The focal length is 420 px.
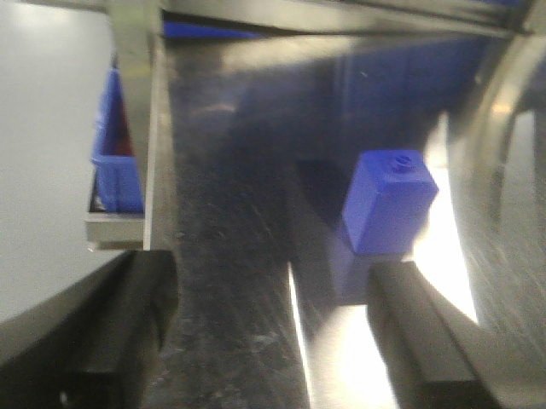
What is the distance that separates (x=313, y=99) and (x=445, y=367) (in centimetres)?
41.7

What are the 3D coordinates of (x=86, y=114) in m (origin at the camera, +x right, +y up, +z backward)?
(-0.654, 0.271, -1.580)

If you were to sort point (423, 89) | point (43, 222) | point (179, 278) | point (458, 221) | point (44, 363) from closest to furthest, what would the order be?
point (44, 363) → point (179, 278) → point (458, 221) → point (423, 89) → point (43, 222)

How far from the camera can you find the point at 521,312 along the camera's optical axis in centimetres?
29.3

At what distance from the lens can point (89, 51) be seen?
190.9cm

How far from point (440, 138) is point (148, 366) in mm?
408

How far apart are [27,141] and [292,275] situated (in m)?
1.434

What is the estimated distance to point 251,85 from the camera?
1.579ft

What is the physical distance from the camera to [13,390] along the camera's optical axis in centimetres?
6.3

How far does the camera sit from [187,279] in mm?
288

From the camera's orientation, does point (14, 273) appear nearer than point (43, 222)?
Yes

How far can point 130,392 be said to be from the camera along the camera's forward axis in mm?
86

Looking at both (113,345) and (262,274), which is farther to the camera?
(262,274)

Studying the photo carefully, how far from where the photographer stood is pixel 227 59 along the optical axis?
1.716ft

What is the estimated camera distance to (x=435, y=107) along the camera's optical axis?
0.480 meters

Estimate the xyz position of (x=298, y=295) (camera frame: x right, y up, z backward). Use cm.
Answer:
(2.4, -7.3, -28.6)

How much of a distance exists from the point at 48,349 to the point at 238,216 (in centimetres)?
26.1

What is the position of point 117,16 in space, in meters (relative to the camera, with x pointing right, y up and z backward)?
(-0.178, 0.209, -0.520)

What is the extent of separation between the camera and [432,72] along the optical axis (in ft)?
1.790

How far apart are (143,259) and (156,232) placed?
21.2cm

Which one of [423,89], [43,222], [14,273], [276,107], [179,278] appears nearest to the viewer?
[179,278]

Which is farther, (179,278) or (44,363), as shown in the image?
(179,278)

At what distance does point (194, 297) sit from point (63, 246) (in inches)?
41.39
